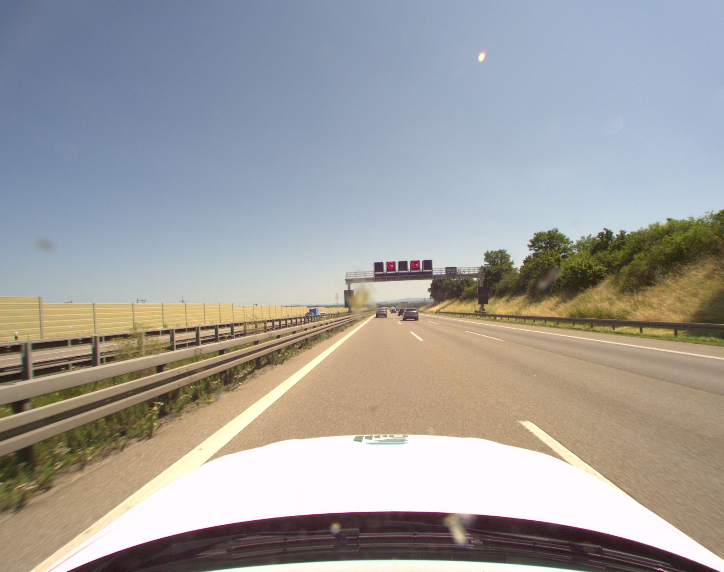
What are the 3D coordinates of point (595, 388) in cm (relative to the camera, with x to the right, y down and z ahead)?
(424, 183, 580)

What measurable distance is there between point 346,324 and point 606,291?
21428mm

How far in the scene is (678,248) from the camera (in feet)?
77.4

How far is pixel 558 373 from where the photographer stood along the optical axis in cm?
723

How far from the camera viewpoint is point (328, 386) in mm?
6473

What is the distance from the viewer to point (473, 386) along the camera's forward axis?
6153 mm

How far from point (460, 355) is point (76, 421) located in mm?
9190

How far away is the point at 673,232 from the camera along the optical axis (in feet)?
81.4

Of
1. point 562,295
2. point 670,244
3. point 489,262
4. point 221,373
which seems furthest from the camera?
point 489,262

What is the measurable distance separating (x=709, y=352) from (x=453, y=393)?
9.72 metres

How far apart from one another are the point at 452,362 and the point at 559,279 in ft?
113

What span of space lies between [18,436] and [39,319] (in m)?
34.6

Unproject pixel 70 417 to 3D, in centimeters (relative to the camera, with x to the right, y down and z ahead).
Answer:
(-290, 131, 343)

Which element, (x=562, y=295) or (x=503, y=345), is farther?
(x=562, y=295)

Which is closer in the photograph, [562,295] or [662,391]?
[662,391]

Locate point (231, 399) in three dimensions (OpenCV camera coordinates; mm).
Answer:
(-2209, 1926, 5740)

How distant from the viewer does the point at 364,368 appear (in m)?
8.34

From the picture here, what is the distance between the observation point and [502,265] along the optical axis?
210ft

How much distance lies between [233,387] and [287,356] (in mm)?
3441

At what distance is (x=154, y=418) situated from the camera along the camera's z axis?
14.0 ft

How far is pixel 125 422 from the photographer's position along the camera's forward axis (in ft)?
14.4

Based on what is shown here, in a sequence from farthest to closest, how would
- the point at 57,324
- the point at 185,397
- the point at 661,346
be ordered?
the point at 57,324 → the point at 661,346 → the point at 185,397

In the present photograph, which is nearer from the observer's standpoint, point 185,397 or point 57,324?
point 185,397
